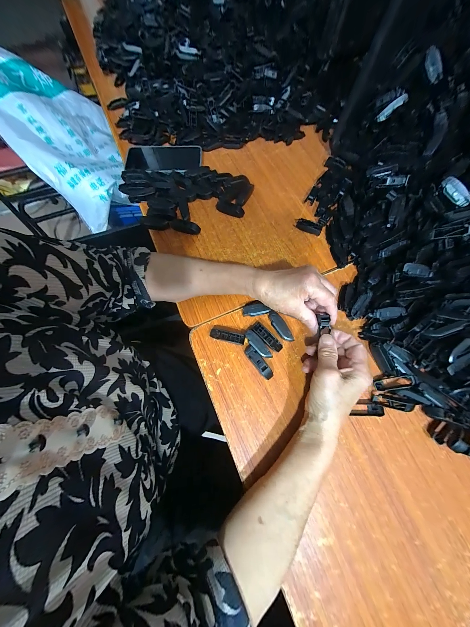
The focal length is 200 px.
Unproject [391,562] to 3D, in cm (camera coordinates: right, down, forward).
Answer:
(19.9, 31.8, 25.4)

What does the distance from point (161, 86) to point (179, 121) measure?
10.6cm

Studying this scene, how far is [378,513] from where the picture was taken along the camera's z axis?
26.6 centimetres

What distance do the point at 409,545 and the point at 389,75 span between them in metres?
0.753

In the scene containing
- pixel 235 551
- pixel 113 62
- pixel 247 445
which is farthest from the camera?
pixel 113 62

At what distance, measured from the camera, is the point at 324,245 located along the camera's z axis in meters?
0.388

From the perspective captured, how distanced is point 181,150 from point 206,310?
14.84 inches

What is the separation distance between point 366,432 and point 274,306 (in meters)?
0.229

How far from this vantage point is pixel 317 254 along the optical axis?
381mm

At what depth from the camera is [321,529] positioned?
0.864ft

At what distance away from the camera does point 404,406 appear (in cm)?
29.0

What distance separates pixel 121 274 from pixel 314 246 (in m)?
0.342

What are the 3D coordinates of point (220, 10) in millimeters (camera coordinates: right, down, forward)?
(-36, -750, 491)

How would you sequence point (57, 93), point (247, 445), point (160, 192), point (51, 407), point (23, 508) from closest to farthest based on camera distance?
point (23, 508), point (51, 407), point (247, 445), point (160, 192), point (57, 93)

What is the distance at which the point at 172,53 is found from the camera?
0.457m

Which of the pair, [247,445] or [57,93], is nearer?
[247,445]

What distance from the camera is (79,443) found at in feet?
0.596

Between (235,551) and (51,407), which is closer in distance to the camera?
(51,407)

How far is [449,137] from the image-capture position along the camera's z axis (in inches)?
13.16

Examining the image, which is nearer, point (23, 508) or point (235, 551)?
point (23, 508)

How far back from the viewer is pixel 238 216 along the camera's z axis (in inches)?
15.79

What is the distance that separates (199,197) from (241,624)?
0.583 m

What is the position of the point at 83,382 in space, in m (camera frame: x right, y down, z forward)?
(-0.160, 0.072, 0.209)
